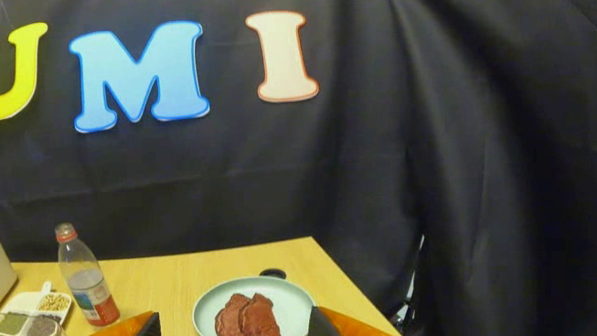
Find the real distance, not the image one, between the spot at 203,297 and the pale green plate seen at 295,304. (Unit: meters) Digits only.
0.156
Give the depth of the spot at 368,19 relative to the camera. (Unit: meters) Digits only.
0.777
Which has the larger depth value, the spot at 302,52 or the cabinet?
not found
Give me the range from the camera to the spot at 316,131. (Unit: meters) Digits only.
0.781
